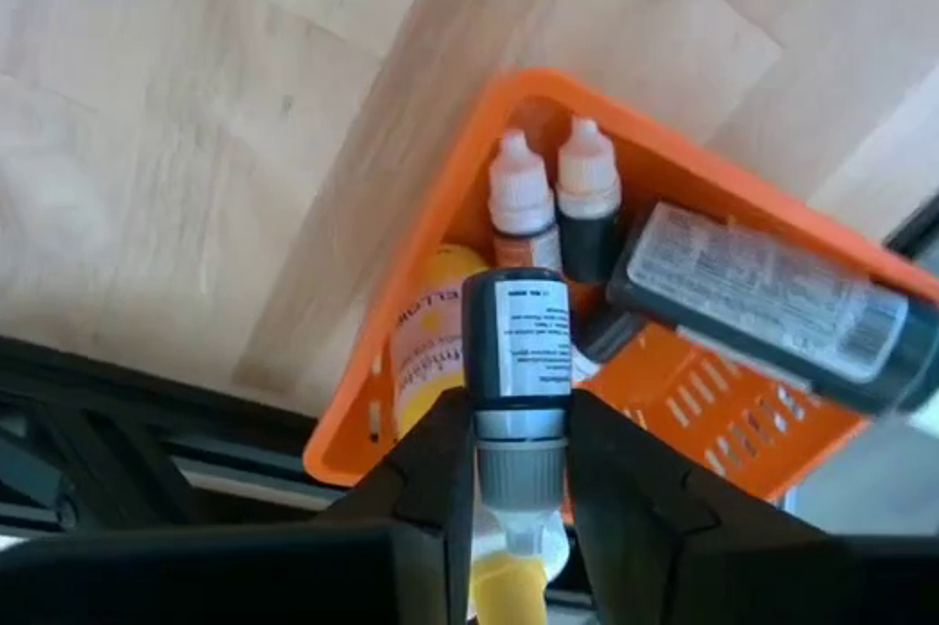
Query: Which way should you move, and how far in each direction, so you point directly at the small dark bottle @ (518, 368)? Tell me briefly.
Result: Roughly 0.1 cm left and 1.3 cm up.
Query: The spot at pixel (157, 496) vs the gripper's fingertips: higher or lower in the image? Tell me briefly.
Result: The spot at pixel (157, 496) is lower in the image.
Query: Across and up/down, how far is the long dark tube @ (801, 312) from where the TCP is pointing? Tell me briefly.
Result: Jog 7.7 cm right and 0.3 cm up.
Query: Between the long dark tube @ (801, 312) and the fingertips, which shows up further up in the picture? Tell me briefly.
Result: The long dark tube @ (801, 312) is further up in the picture.
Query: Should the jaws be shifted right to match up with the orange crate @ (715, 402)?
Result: yes
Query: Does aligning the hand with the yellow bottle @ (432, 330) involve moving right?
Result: no
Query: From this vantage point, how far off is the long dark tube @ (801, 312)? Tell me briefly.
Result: I'd estimate 14.9 cm.
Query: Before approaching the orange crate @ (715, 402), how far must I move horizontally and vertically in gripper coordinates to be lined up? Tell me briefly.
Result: You'd move 7.9 cm right and 4.7 cm down.
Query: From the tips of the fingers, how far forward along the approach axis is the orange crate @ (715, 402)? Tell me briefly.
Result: Around 8.7 cm to go.
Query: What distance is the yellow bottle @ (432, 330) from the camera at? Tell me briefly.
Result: Close to 14.7 cm.
